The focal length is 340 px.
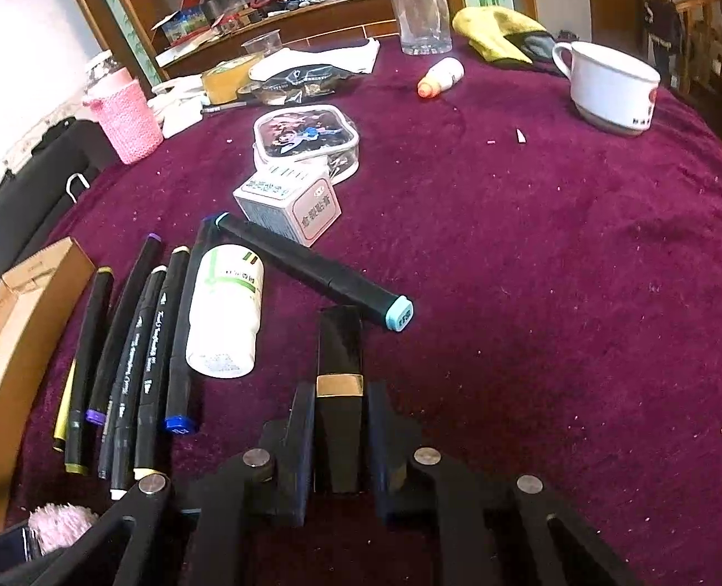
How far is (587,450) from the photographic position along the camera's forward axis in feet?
0.310

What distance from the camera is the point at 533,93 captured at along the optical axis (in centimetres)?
26.8

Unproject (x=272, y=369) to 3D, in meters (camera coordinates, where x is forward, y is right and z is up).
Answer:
(0.145, -0.039, -0.034)

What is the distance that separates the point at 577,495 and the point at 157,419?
0.567ft

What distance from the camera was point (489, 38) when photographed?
0.316 metres

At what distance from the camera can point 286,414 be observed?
0.130m

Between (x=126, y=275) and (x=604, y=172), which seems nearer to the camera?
(x=604, y=172)

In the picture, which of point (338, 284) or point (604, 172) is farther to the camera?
point (604, 172)

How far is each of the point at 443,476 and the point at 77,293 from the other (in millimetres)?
304

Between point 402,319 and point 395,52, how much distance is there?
1.599 ft

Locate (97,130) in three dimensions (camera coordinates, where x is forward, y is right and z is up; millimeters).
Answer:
(1030, -1119, 731)

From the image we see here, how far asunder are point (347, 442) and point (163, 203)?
281mm

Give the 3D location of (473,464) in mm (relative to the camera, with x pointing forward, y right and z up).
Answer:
(104, 40, -59)

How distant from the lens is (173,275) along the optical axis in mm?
180

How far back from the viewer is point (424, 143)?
23.4 centimetres

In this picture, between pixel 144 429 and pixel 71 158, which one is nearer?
pixel 144 429

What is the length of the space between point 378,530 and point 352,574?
0.019m

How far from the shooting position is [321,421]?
110mm

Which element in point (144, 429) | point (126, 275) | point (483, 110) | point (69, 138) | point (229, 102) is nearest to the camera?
point (144, 429)

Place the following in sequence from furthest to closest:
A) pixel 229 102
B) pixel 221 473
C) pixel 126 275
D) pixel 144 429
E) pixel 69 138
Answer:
1. pixel 69 138
2. pixel 229 102
3. pixel 126 275
4. pixel 144 429
5. pixel 221 473

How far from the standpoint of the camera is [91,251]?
0.880 ft

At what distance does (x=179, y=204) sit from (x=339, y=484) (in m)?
0.266

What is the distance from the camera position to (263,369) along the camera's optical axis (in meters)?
0.145
